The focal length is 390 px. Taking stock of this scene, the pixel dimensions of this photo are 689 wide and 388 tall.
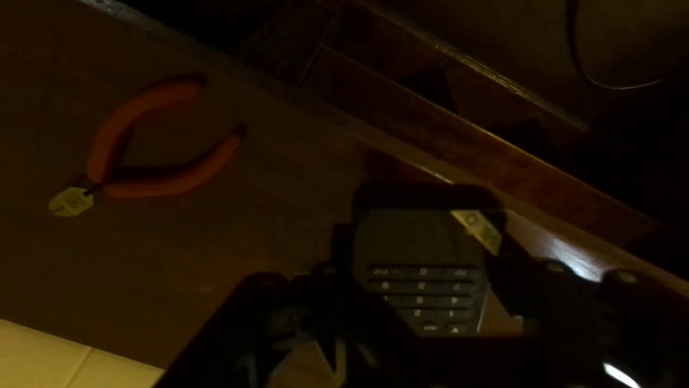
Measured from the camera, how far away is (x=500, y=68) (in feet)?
1.343

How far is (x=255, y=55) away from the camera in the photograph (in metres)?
0.215

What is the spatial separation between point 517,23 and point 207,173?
1.112 ft

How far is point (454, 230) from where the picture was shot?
0.151 m

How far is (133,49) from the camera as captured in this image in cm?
16.9

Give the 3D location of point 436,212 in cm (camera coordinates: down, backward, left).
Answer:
(0.6, -14.7, -3.3)

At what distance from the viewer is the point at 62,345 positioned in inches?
12.32

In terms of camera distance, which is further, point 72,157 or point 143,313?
point 143,313

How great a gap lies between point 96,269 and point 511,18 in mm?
408

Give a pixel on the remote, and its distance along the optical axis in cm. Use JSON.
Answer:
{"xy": [417, 245], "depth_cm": 15.5}

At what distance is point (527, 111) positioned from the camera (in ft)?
1.405

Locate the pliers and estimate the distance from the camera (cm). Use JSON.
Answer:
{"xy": [148, 187], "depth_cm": 20.1}

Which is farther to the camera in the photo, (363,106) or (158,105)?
(363,106)

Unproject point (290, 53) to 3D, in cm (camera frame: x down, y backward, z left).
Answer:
(-8.6, -23.7, 3.4)

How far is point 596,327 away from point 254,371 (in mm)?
81

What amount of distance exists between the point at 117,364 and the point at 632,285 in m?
0.356

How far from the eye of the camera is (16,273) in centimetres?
26.8

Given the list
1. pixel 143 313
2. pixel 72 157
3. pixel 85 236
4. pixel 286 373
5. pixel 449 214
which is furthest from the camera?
pixel 286 373

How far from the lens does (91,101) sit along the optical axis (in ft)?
0.607
